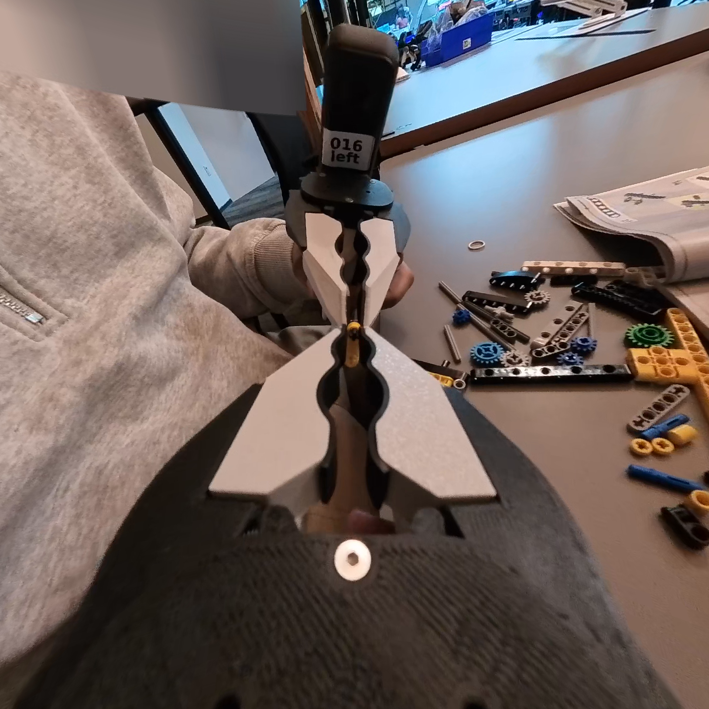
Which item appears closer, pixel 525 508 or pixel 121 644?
pixel 121 644

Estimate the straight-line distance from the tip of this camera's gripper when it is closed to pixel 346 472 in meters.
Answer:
0.10

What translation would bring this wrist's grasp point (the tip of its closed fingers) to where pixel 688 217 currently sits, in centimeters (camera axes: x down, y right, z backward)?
(-9.0, 25.4, -7.4)

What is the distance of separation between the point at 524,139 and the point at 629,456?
55.4 cm

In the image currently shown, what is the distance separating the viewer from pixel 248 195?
410.6cm

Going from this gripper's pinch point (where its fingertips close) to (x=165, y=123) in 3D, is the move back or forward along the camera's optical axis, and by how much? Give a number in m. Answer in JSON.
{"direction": "forward", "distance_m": 0.387}

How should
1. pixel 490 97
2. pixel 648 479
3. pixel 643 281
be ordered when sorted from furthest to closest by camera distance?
pixel 490 97, pixel 643 281, pixel 648 479

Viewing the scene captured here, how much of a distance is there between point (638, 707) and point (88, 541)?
0.19 metres

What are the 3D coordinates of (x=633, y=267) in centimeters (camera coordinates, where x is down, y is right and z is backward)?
(-6.5, 21.0, -22.4)

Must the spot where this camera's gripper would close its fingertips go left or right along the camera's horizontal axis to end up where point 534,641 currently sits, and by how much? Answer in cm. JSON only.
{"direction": "right", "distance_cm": 2.5}

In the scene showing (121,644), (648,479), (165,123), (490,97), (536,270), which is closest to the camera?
(121,644)

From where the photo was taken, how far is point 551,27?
3.860 ft

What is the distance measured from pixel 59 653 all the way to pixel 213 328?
0.23 meters

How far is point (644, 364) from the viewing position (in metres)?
0.17

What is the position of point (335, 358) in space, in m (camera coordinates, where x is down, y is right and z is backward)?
(0.001, -0.007, -0.107)

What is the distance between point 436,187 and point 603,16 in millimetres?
997

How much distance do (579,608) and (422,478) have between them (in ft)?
0.10

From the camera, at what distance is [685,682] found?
100 mm

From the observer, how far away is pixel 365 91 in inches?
7.48

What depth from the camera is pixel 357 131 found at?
21.4 centimetres

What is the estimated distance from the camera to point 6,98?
0.16 metres

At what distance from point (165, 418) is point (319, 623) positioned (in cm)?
17.3

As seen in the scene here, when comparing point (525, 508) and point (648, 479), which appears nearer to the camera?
point (525, 508)

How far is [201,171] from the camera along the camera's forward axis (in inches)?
140.30

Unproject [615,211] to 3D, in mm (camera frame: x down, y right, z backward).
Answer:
(-133, 242, -276)

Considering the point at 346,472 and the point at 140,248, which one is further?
the point at 140,248

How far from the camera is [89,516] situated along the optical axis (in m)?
0.14
